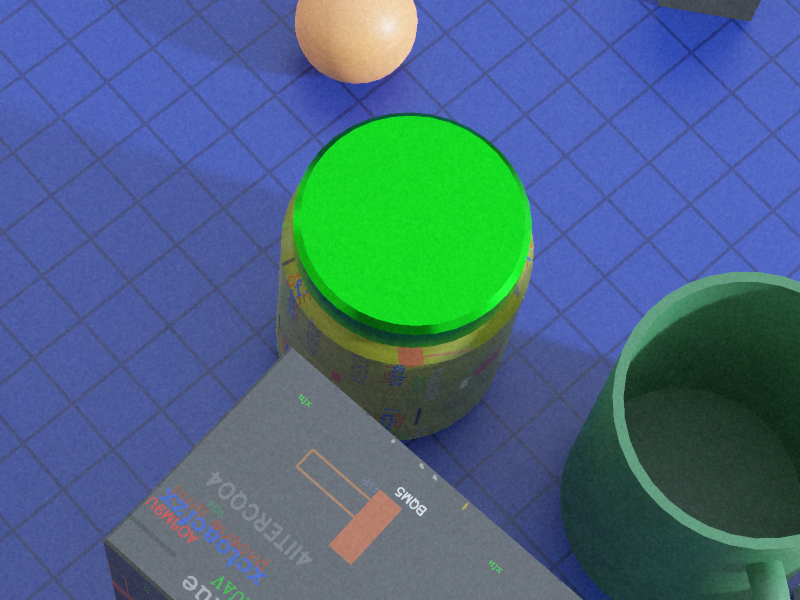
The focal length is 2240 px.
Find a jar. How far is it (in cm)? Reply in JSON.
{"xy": [405, 268], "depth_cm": 61.3}
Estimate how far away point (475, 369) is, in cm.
65.1
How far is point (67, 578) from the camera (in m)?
0.679
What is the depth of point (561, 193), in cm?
73.4
